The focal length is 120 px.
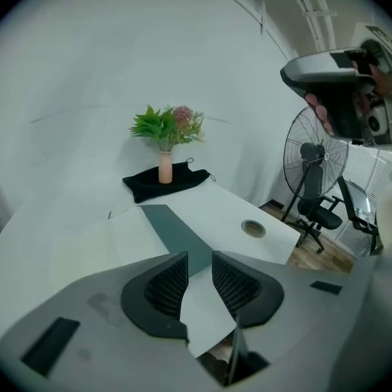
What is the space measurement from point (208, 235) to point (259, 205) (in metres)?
1.629

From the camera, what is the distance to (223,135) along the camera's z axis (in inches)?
26.57

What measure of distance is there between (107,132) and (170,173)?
30.4cm

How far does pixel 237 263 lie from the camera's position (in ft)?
0.240

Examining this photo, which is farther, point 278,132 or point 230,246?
point 278,132

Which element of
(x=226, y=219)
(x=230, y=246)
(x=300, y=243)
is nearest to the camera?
(x=230, y=246)

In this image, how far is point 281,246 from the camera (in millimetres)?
228

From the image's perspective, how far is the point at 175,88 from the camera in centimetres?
40.4

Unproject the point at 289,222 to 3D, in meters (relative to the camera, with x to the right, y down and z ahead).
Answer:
(1.528, 0.436, 1.558)

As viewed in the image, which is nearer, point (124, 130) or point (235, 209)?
point (235, 209)

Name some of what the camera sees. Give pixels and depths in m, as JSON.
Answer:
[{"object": "notebook", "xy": [130, 234], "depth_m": 0.224}]

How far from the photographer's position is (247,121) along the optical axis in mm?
727

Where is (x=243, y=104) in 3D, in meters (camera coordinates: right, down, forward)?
(0.321, -0.628, 0.635)

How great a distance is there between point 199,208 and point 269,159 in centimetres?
126.1

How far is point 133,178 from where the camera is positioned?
0.428m

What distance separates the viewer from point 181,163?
0.592m

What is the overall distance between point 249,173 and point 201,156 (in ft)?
1.994

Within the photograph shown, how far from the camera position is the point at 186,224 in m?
0.274
